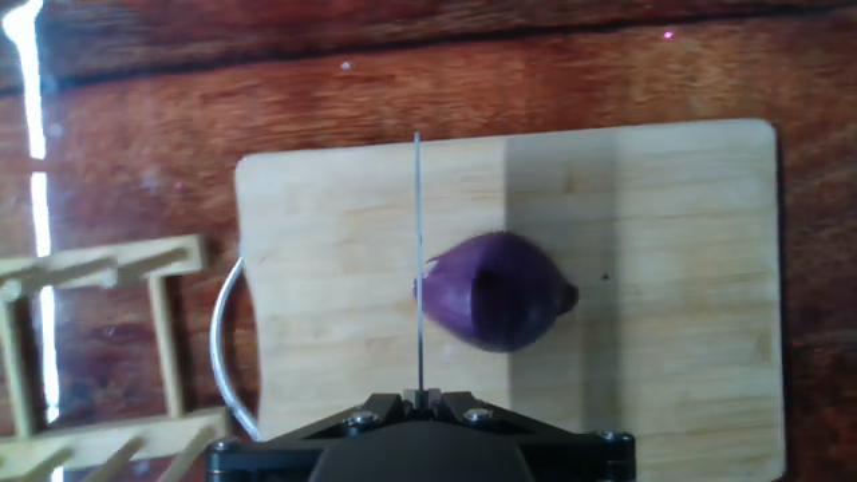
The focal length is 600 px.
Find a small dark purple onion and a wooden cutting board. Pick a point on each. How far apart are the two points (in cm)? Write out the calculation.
Small dark purple onion: at (498, 293), depth ≈ 34.7 cm
Wooden cutting board: at (644, 201), depth ≈ 37.8 cm
Gap across the image ≈ 10.9 cm
Depth gap = 37.8 - 34.7 = 3.1 cm
Straight-line distance = sqrt(gap across the image^2 + depth gap^2) = sqrt(10.9^2 + 3.1^2) = 11.3 cm
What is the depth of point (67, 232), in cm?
38.0
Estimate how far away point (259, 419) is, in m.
0.379
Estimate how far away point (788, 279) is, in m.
0.401
